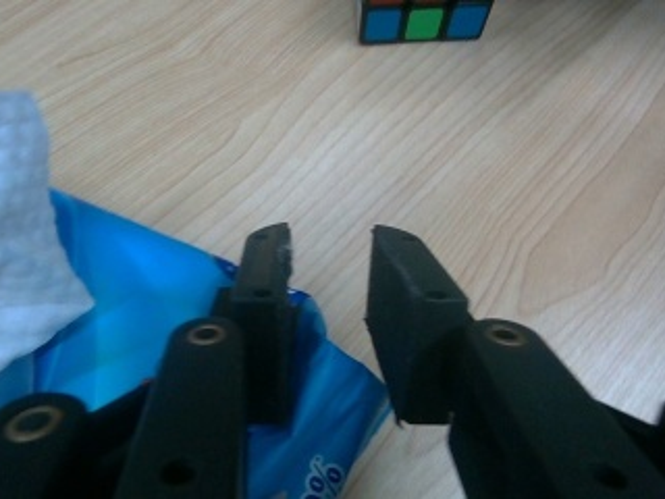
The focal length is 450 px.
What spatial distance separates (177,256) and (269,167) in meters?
0.059

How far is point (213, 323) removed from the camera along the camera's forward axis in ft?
0.240

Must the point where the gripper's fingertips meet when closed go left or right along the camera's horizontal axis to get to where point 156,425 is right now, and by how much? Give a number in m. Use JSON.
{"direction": "left", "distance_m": 0.020}

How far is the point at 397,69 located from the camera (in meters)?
0.204

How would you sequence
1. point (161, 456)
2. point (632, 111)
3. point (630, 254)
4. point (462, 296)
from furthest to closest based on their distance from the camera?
point (632, 111), point (630, 254), point (462, 296), point (161, 456)

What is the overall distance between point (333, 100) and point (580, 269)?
0.115m

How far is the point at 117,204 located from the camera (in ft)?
0.559

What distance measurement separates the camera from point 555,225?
169 mm

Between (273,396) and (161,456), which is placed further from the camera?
(273,396)

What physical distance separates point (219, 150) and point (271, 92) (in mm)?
38

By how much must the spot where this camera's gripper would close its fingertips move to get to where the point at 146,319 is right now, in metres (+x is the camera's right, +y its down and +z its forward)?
(-0.054, 0.013, 0.016)

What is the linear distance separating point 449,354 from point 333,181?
0.108 metres

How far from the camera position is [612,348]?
150 mm

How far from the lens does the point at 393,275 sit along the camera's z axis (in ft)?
0.295

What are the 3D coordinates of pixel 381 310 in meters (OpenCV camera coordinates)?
(0.010, 0.013, 0.098)

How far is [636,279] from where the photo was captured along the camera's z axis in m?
0.161

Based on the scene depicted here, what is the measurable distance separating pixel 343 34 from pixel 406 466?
0.185 metres

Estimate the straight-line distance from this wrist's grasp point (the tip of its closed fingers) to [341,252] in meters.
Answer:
0.049

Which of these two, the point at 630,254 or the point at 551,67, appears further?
the point at 551,67

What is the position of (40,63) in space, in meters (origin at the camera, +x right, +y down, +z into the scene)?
(-0.142, -0.091, 0.206)

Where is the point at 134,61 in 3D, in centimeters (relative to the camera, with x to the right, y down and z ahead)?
(-9.5, -9.0, 20.7)

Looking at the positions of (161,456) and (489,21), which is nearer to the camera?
(161,456)

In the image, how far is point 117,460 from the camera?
6.0 cm

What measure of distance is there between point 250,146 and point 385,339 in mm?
117

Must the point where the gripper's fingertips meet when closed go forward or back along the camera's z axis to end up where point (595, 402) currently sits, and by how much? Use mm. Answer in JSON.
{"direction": "back", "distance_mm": 53}

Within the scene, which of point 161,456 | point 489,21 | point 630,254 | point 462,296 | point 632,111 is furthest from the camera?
point 489,21

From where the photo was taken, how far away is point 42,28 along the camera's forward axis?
0.218 meters
